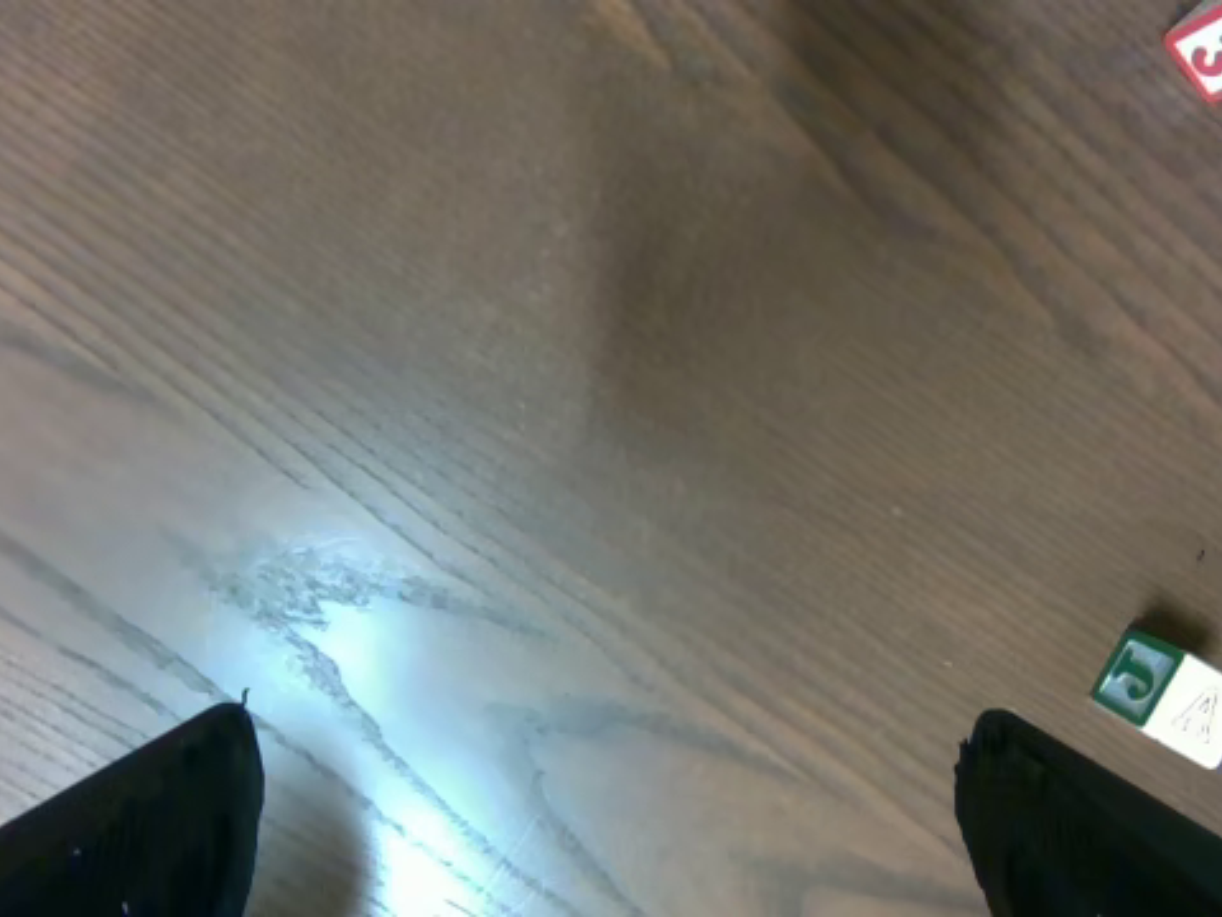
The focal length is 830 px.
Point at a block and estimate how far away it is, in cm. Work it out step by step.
Position in the image: (1185, 704)
Edge pixels: (1151, 734), (1195, 659)
Apparent span = √((1195 − 1151)² + (734 − 659)²) = 87 px
True span ≈ 2.8 cm
Depth = focal length × true span / apparent span = 830 × 2.8 / 87 = 26.7 cm
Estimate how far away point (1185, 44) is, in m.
0.28
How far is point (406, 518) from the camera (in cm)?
27.4
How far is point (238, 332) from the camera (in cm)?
26.5
